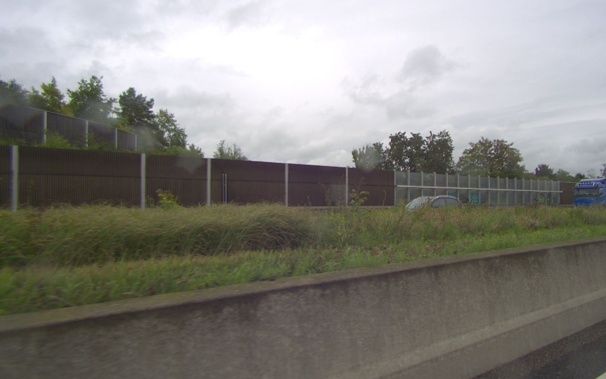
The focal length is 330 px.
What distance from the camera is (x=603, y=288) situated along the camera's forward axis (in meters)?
4.25

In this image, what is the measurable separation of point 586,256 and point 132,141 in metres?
45.9

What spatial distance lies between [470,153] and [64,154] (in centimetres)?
5749

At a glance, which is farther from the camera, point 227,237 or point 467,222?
point 467,222

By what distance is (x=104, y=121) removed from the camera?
1446 inches

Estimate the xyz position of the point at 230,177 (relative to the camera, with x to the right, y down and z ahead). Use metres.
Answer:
(-5.09, -0.83, 23.18)

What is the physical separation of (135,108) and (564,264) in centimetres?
5371

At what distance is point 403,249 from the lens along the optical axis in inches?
142

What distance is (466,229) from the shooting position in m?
6.09

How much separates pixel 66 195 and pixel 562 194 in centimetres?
6151

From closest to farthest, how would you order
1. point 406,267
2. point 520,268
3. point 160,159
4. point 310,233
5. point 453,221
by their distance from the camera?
point 406,267
point 520,268
point 310,233
point 453,221
point 160,159

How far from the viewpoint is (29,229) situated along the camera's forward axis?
2881mm

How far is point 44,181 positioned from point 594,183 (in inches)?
2041

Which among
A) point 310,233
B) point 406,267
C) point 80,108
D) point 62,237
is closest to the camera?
point 406,267

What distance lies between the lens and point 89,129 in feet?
114

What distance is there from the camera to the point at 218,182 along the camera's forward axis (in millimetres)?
22626

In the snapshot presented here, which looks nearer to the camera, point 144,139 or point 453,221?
point 453,221

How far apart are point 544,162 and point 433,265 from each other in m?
85.6

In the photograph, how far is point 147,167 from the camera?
67.1 feet

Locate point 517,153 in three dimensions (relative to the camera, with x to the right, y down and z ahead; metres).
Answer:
(37.39, -5.93, 57.39)

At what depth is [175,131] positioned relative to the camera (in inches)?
2545

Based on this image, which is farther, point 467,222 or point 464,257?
point 467,222

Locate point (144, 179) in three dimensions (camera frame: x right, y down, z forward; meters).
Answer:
(-9.72, -0.61, 20.33)
